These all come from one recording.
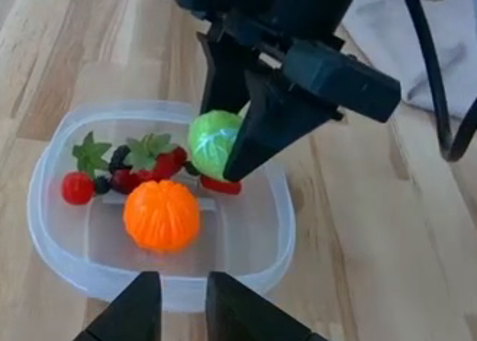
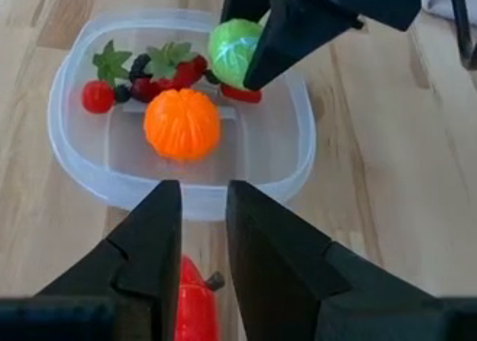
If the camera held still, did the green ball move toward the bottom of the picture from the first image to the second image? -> no
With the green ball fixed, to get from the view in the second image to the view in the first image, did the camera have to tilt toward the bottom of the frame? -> no
